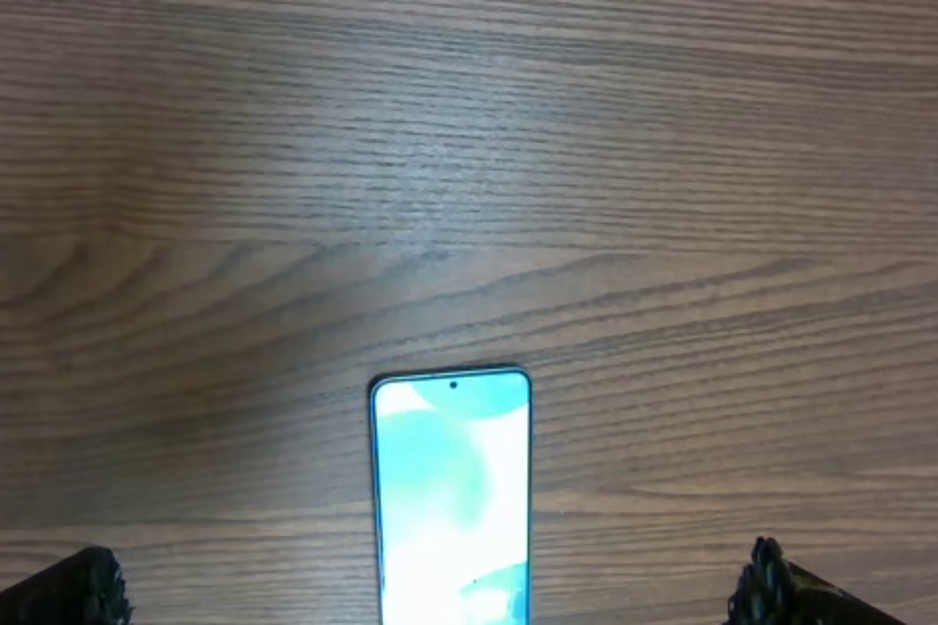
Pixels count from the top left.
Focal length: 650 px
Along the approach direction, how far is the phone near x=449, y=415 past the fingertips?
7.1 inches.
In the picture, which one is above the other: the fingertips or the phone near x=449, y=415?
The phone near x=449, y=415.
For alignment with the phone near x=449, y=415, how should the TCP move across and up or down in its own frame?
Right: 0.2 inches / down: 3.2 inches.
